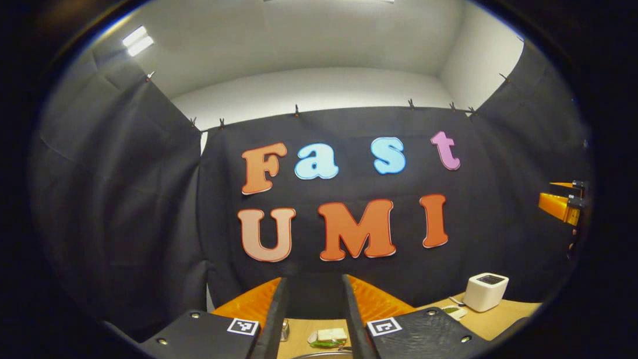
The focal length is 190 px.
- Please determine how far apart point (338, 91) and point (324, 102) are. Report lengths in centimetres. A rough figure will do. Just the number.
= 15
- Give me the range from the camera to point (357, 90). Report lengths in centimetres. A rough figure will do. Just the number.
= 108
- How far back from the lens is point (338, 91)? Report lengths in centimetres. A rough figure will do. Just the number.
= 110
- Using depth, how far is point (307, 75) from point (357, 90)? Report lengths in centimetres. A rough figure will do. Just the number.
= 43
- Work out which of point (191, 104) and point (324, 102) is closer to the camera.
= point (324, 102)
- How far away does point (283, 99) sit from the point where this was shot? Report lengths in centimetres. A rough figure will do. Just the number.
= 112
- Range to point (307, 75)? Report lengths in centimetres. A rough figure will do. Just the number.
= 122
